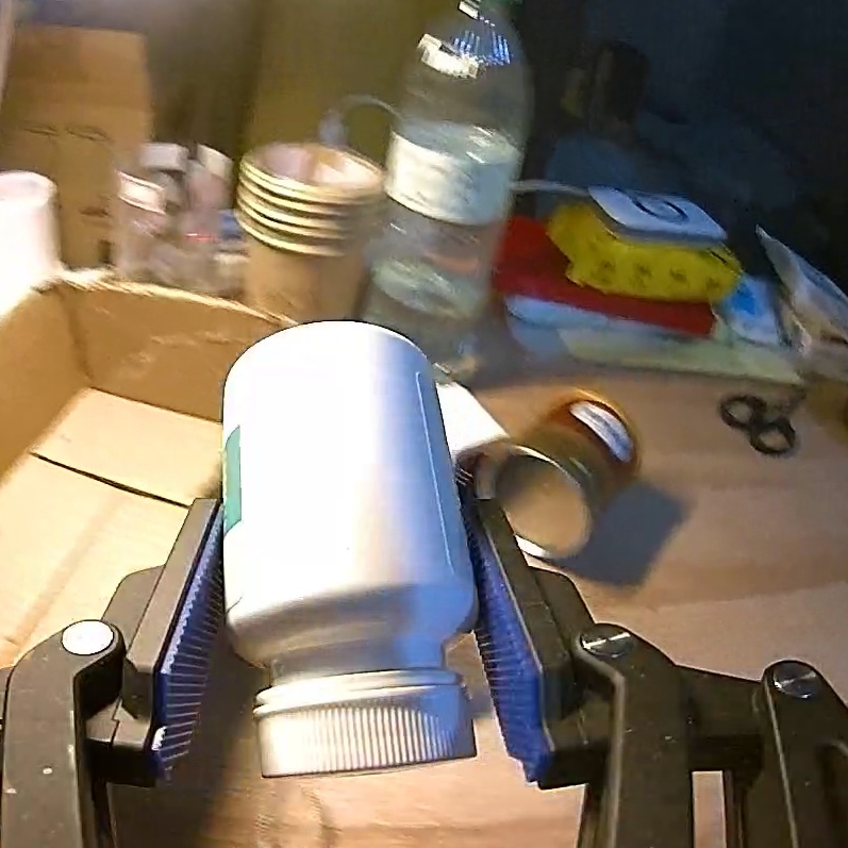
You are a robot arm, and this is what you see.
The white pill bottle is roughly 3.8 cm across.
Measured point to point, the white pill bottle at [345, 478] and the tin can at [568, 467] are 18.5 cm apart.
For the tin can versus the white pill bottle, closer to the camera is the white pill bottle.
